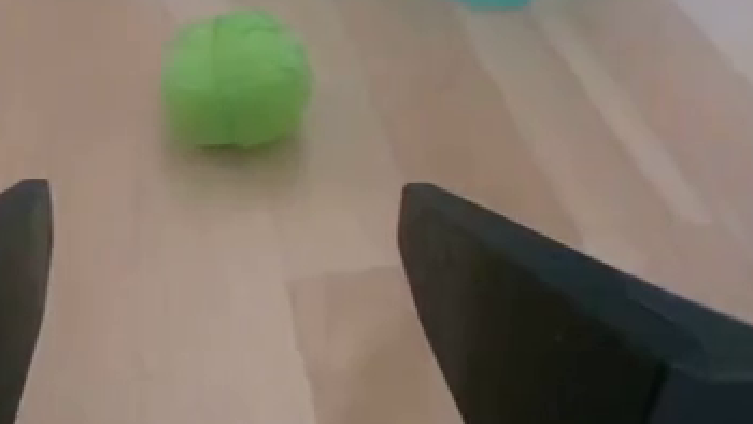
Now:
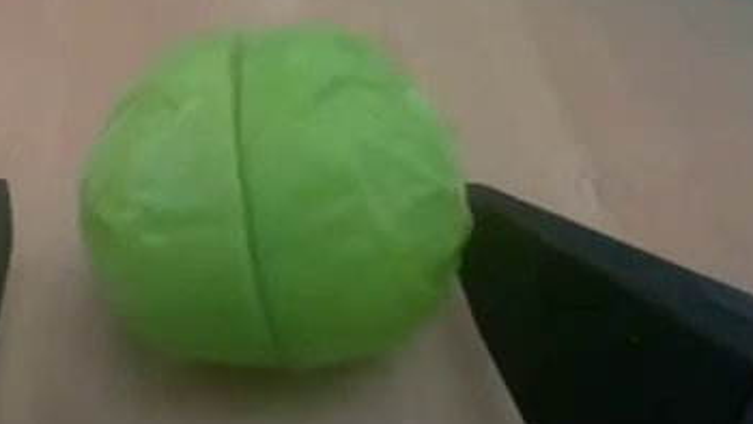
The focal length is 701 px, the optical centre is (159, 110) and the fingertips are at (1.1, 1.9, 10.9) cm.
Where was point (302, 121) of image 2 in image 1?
[238, 41]
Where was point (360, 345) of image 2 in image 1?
[266, 134]
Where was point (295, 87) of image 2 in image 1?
[236, 30]
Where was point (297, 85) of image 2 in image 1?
[237, 30]
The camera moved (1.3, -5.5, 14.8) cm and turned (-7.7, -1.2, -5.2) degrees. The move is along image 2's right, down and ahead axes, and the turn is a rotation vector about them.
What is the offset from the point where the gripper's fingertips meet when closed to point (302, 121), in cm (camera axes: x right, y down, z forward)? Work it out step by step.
Same point in image 1: (238, 41)
Lens distortion: small
With the camera's turn undone = (238, 41) rotated by (7.7, 1.2, 5.2) degrees = (265, -48)
Shift in y = -48 - 121 = -169 px
Pixels from centre = -48 - 110 = -158 px
Depth = (focal length × move down - pixels from centre × move ahead) / shift = (701 × (-5.5) - (-158) × 14.8) / (-169) = (-3855.5 - (-2338.4)) / (-169) = -1517.1 / (-169) = 9.0 cm
Right of the camera = (x - centre x) × depth / focal length = (302 - 159) × 9.0 / 701 = 1.8 cm
Down from the camera = (y - centre y) × depth / focal length = (121 - 110) × 9.0 / 701 = 0.1 cm
Offset = (right, down, depth) - fingertips = (1.8, 0.1, 9.0) - (1.1, 1.9, 10.9) = (0.7, -1.8, -1.9) cm
Between the fingers? no
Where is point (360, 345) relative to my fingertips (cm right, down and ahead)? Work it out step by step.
Same point in image 1: (266, 134)
Lens distortion: small
With the camera's turn undone = (266, 134) rotated by (7.7, 1.2, 5.2) degrees = (283, 50)
Shift in y = 50 - 345 = -295 px
Pixels from centre = 50 - 110 = -60 px
Depth = (focal length × move down - pixels from centre × move ahead) / shift = (701 × (-5.5) - (-60) × 14.8) / (-295) = (-3855.5 - (-888)) / (-295) = -2967.5 / (-295) = 10.1 cm
Right of the camera = (x - centre x) × depth / focal length = (360 - 159) × 10.1 / 701 = 2.9 cm
Down from the camera = (y - centre y) × depth / focal length = (345 - 110) × 10.1 / 701 = 3.4 cm
Offset = (right, down, depth) - fingertips = (2.9, 3.4, 10.1) - (1.1, 1.9, 10.9) = (1.8, 1.5, -0.8) cm
Between the fingers? maybe
